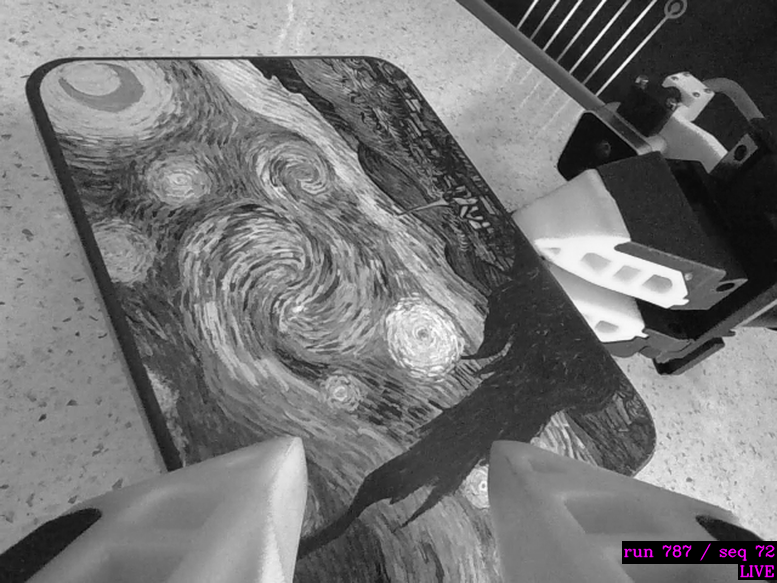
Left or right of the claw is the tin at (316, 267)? In this image, the tin at (316, 267) sits on the gripper's left.
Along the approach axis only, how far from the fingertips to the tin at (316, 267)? The approach depth from the fingertips to the tin at (316, 267) is about 4.9 centimetres.
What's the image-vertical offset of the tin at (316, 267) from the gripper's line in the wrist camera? In the tool frame, the up-or-down offset from the tool line to the tin at (316, 267) is 2.0 centimetres up.
